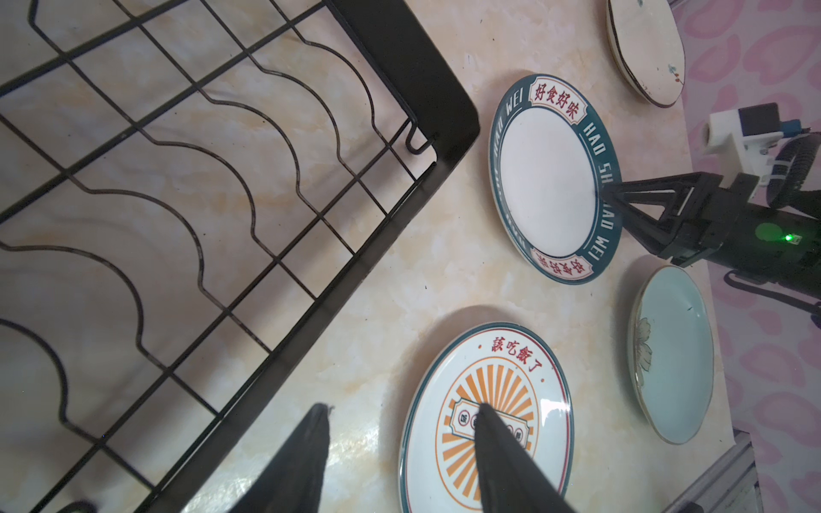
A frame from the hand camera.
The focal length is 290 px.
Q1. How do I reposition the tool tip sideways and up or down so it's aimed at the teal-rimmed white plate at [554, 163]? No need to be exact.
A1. Right 7 inches / up 1 inch.

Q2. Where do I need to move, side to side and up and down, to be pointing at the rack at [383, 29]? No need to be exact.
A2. Left 0 inches / up 5 inches.

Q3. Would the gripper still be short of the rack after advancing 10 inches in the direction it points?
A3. No.

